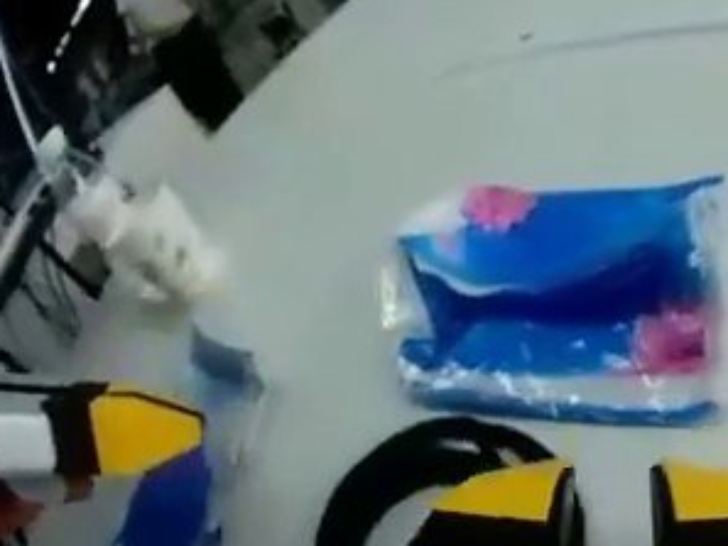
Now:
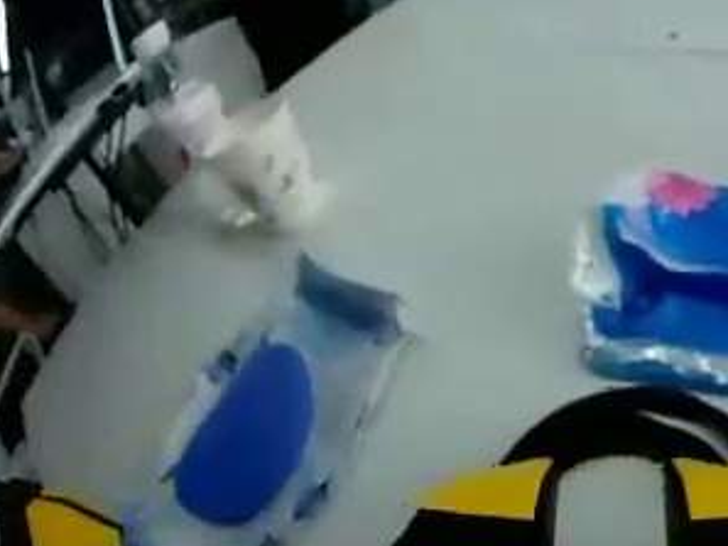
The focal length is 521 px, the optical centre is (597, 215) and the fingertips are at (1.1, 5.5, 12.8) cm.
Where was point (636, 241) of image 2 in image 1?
[433, 270]
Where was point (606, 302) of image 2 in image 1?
[418, 334]
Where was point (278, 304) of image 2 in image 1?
[181, 372]
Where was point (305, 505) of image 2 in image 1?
out of view
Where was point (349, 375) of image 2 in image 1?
[226, 432]
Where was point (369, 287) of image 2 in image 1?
[232, 348]
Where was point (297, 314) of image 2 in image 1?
[192, 379]
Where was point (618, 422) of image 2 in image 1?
[426, 455]
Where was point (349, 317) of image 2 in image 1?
[226, 376]
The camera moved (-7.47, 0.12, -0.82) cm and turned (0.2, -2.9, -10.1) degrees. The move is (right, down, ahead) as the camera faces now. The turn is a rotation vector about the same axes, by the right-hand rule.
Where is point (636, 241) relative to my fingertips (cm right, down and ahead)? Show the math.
Same point in image 1: (433, 270)
Lens distortion: small
Corrected for the turn = (433, 270) rotated by (-0.2, 2.9, 10.1) degrees = (454, 244)
Parallax in x = 454 − 636 = -182 px
Pixels from centre = 454 − 597 = -143 px
Depth = (focal length × move right − pixels from centre × move ahead) ÷ parallax = (521 × (-7.47) − (-143) × (-0.82)) ÷ (-182) = (-3891.87 − 117.26) ÷ (-182) = -4009.13 ÷ (-182) = 22.0 cm
Right of the camera = (x − centre x) × depth ÷ focal length = (636 − 597) × 22.0 ÷ 521 = 1.6 cm
Down from the camera = (y − centre y) × depth ÷ focal length = (241 − 215) × 22.0 ÷ 521 = 1.1 cm
From the fingertips = (right, down, depth) − fingertips = (1.6, 1.1, 22.0) − (1.1, 5.5, 12.8) = (0.5, -4.4, 9.2) cm
Would closing now pinch that exact spot? no
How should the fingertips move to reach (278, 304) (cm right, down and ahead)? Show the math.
Same point in image 1: (181, 372)
Lens distortion: too large to triangulate
Depth by eye ≈ 25.2 cm
Right of the camera ≈ -18.1 cm
Down from the camera ≈ 5.1 cm
From the fingertips = (right, down, depth) − fingertips = (-18.1, 5.1, 25.2) − (1.1, 5.5, 12.8) = (-19.2, -0.4, 12.4) cm
Would closing now pinch that exact spot? no
